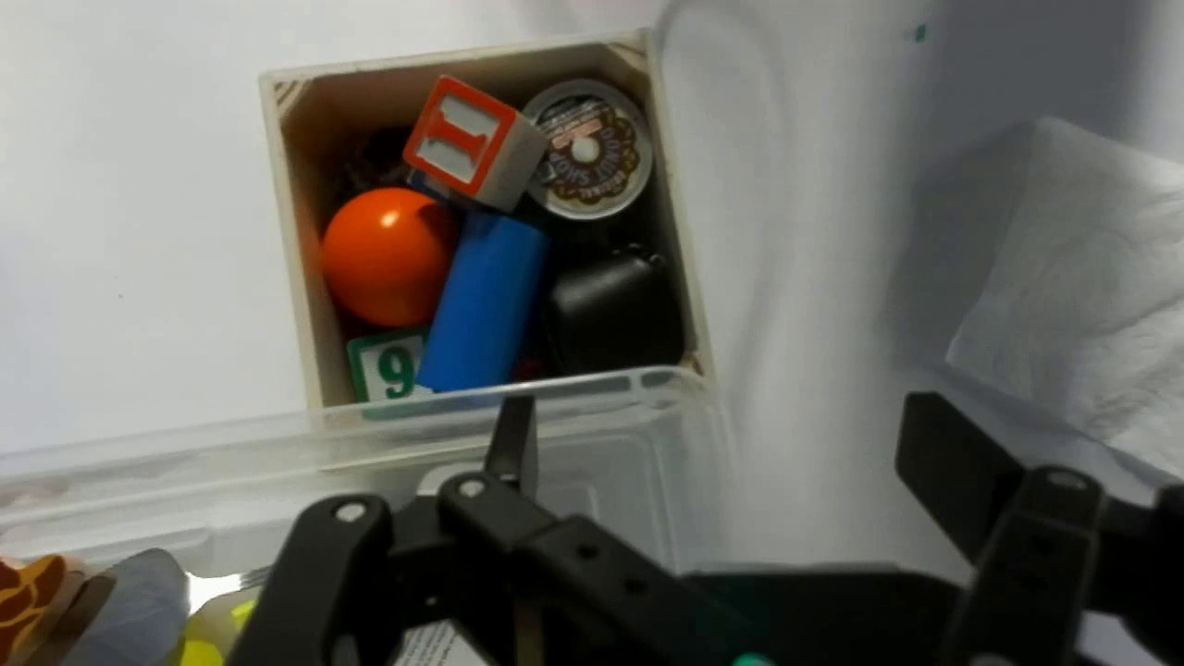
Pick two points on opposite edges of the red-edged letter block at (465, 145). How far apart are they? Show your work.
True span ≈ 3.9 cm
Endpoints: (417, 120), (530, 179)
Span in the image = sqrt((530 - 417)^2 + (179 - 120)^2) = 127 px
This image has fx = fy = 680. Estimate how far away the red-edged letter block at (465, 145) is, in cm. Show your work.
Distance = focal length * true span / span in the image = 680 * 3.9 / 127 = 20.9 cm
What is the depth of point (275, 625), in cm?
8.5
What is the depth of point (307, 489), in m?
0.266
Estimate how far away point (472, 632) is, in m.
0.113
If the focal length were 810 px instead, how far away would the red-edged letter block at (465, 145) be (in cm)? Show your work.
Distance = focal length * true span / span in the image = 810 * 3.9 / 127 = 24.9 cm
